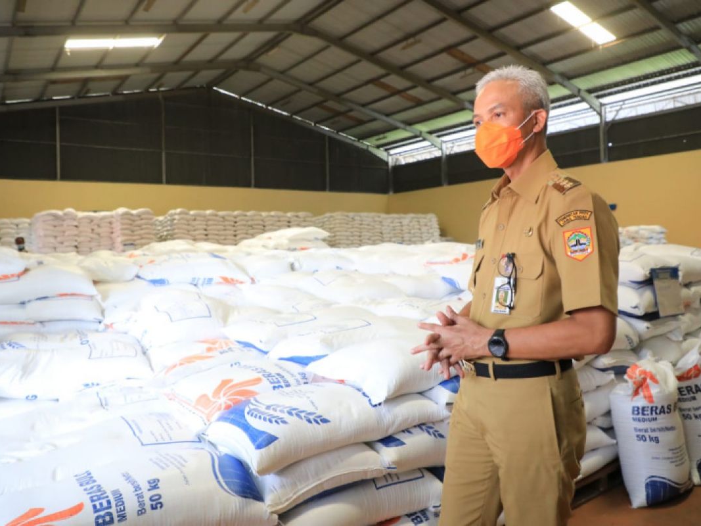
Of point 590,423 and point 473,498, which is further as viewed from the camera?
point 590,423

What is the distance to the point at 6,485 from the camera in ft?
4.29

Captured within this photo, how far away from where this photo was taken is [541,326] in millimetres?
1088

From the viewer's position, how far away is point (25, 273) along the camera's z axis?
2.97 m

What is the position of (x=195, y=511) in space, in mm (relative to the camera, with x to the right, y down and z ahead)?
(-342, 548, 1247)

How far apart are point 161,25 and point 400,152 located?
7.68 meters

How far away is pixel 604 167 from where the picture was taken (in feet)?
31.2

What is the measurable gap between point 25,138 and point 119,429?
31.4 ft

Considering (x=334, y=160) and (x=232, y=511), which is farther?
(x=334, y=160)

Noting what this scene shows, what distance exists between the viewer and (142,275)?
3.64 meters

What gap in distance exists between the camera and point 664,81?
8.63m

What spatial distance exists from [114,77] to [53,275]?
22.8 ft

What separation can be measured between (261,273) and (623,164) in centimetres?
760

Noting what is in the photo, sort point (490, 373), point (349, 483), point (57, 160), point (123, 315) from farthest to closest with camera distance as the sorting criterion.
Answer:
point (57, 160) > point (123, 315) > point (349, 483) > point (490, 373)

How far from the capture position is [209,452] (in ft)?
4.71

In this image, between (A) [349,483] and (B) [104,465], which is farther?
(A) [349,483]

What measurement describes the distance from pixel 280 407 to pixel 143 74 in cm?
877

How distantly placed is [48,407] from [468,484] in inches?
56.5

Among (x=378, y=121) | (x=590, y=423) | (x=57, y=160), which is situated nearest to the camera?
(x=590, y=423)

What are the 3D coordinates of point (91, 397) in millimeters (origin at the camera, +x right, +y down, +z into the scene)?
(-916, 475, 2002)

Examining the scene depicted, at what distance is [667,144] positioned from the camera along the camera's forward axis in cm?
883

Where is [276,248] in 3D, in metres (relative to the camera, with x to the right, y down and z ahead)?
(-0.82, -0.16, 6.24)

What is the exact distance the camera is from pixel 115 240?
6.83 metres
